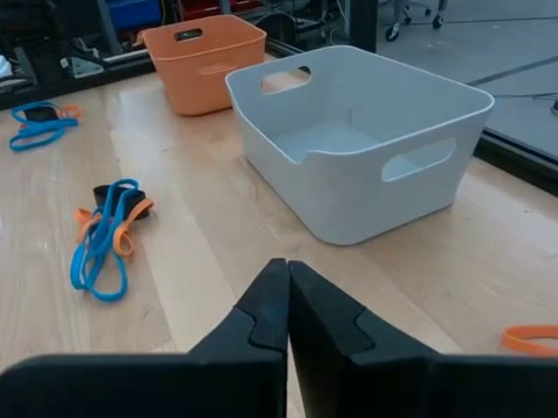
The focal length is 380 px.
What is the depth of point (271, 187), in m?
0.343
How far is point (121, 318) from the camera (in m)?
0.245
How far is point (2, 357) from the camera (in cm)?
23.2
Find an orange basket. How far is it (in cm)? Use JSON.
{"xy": [195, 63], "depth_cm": 43.8}
